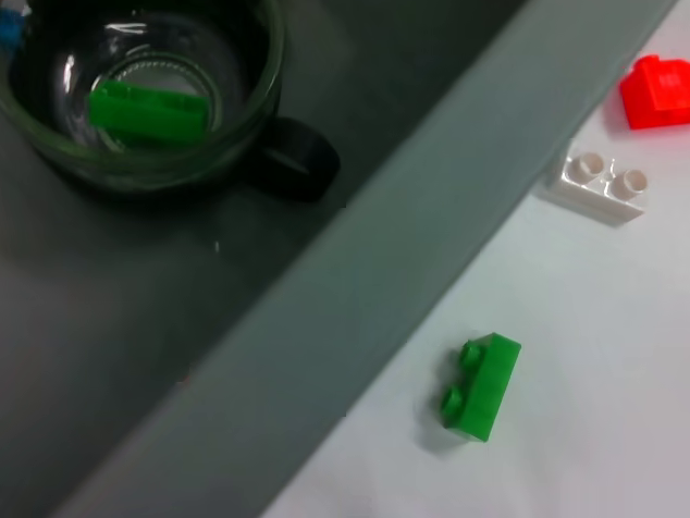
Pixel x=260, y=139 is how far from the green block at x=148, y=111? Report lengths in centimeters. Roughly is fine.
around 4 cm

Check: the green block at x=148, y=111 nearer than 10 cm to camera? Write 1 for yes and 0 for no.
0

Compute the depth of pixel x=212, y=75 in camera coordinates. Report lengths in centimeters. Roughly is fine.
around 21 cm

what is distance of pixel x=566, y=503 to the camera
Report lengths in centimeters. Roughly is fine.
around 21 cm

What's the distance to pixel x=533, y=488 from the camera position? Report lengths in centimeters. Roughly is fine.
around 21 cm

